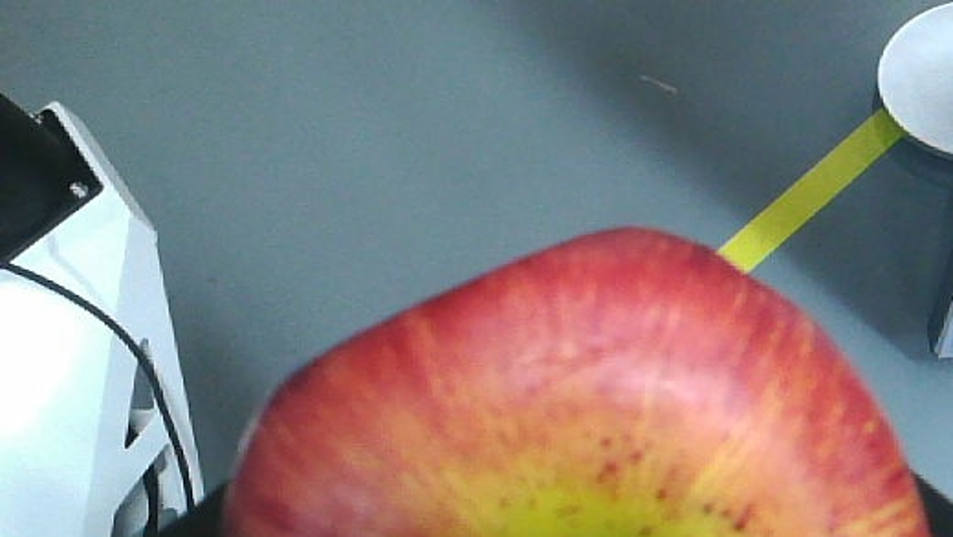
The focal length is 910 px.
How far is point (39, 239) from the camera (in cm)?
54.3
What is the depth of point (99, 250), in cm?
55.4
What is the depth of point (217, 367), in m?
1.31
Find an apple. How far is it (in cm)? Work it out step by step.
Position in the image: (587, 477)
Endpoints: (233, 481), (911, 481)
Apparent size = 911 − 233 = 678 px
Actual size ≈ 6.4 cm
Depth = focal length × actual size / apparent size = 910 × 6.4 / 678 = 8.6 cm
